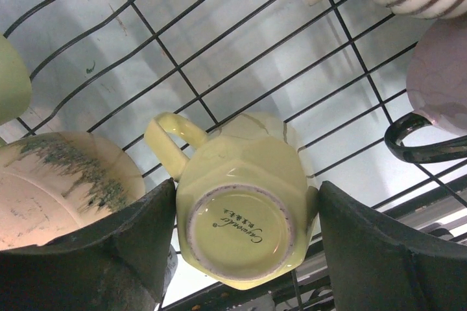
Prompt: Using the usual image convention with the origin at the top-left corner, which has a smaller row index: the cup near column 1, row 77 or the pale yellow-green faceted ceramic mug near column 246, row 190?
a) the cup
b) the pale yellow-green faceted ceramic mug
Response: a

Prompt: Starting at the pale yellow-green faceted ceramic mug near column 246, row 190 in the picture, which horizontal direction leads toward the cup near column 1, row 77, right or left?
a) right
b) left
Response: b

Prompt: Which way should the gripper move sideways to bump into the cup near column 1, row 77, left or right, from the camera's view?
a) left
b) right
Response: a

Prompt: Adding atmospheric haze in post, where far objects fade toward gray, which of the cup near column 1, row 77 or the pale yellow-green faceted ceramic mug near column 246, row 190 would keep more of its original color?
a) the cup
b) the pale yellow-green faceted ceramic mug
Response: b

